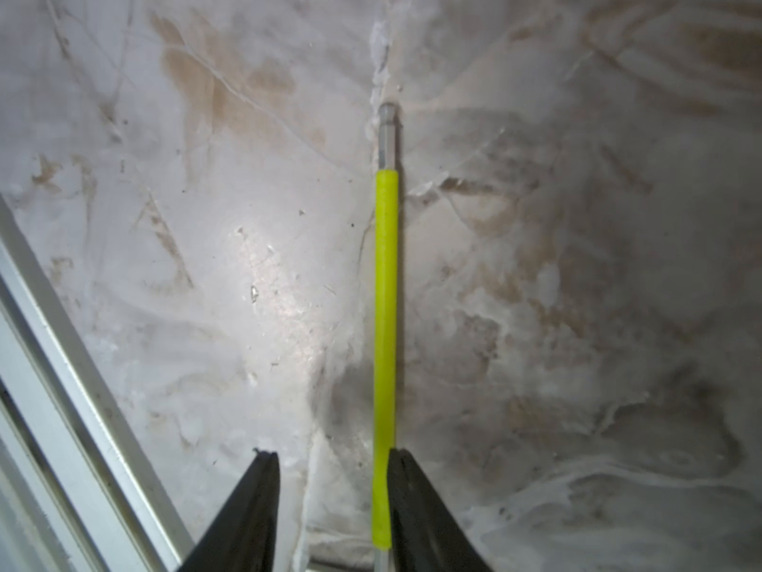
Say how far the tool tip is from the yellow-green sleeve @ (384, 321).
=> 43 millimeters
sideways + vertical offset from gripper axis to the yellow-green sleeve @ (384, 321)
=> right by 15 millimeters, up by 31 millimeters
